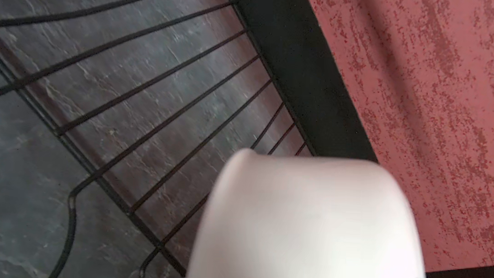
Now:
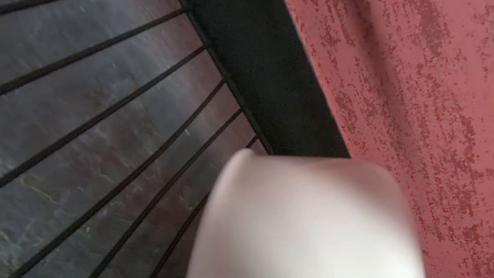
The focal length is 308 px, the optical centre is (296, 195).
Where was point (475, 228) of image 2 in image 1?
[492, 229]
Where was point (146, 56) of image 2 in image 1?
[233, 88]
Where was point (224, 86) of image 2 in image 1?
[283, 107]
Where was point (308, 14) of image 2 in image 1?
[338, 45]
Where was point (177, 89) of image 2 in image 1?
[251, 110]
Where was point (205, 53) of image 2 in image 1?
[270, 84]
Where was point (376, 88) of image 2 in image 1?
[397, 105]
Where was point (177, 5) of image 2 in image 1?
[254, 53]
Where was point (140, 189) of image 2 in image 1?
hidden
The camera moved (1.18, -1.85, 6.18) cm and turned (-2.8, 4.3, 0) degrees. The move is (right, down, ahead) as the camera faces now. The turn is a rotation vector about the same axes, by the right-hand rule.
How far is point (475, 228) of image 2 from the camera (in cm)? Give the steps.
Same point in image 1: (492, 229)
Lens distortion: small
Corrected for the turn = (492, 229) rotated by (2.8, -4.3, 0) degrees = (460, 213)
Disparity in x = 460 − 475 = -15 px
Pixels from centre = 460 − 296 = 164 px
Depth = (focal length × move right − pixels from centre × move ahead) ÷ disparity = (308 × 1.18 − 164 × 6.18) ÷ (-15) = (363.44 − 1013.52) ÷ (-15) = -650.08 ÷ (-15) = 43.3 cm
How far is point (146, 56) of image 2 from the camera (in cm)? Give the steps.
Same point in image 1: (233, 88)
Lens distortion: small, but non-square pixels can throw off triangulation
Depth by eye ≈ 14.9 cm
